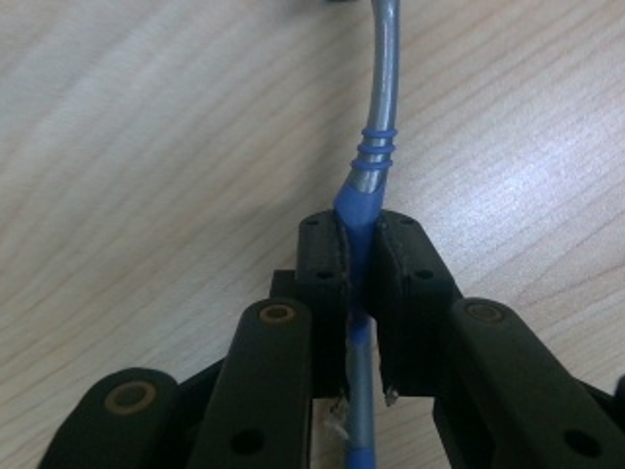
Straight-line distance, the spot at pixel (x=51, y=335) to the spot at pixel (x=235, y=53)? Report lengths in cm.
From the spot at pixel (x=51, y=335) to the spot at pixel (x=235, y=53) it is 9.4 centimetres.

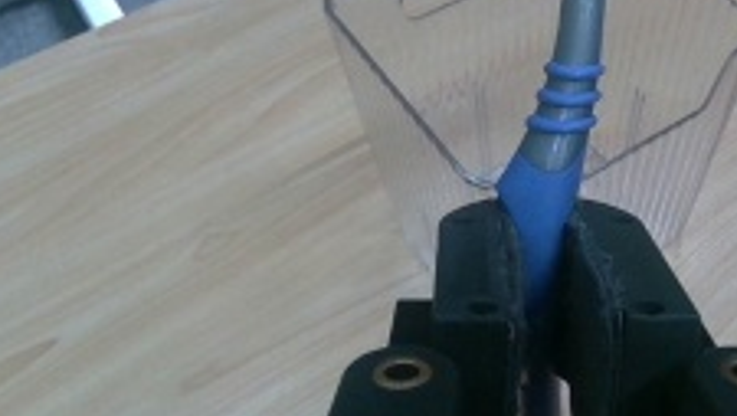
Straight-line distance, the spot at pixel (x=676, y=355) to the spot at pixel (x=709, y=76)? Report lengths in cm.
From the spot at pixel (x=676, y=355) to the spot at pixel (x=709, y=76) it is 19.0 centimetres.

